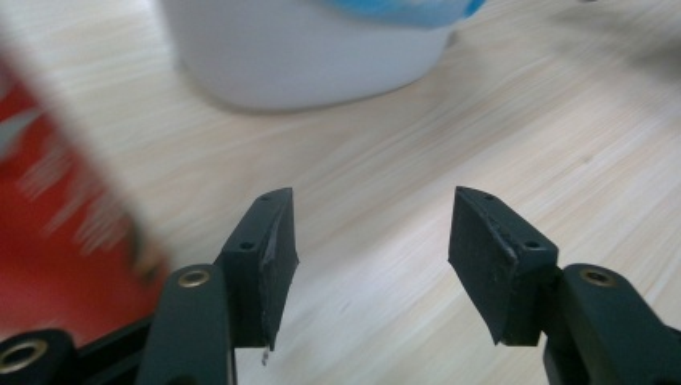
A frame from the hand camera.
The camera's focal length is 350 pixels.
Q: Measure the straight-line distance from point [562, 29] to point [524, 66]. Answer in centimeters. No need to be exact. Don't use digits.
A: Eight centimetres
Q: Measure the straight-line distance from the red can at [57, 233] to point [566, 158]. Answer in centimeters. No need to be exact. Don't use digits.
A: Twenty-five centimetres
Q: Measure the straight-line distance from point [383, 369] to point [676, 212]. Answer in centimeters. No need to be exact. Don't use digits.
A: Nineteen centimetres
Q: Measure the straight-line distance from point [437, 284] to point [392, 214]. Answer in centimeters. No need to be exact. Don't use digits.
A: Four centimetres
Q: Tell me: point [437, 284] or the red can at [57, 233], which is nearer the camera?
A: The red can at [57, 233]
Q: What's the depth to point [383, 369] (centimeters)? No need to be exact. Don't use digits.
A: Fourteen centimetres
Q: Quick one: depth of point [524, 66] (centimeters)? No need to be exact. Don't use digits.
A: Twenty-six centimetres
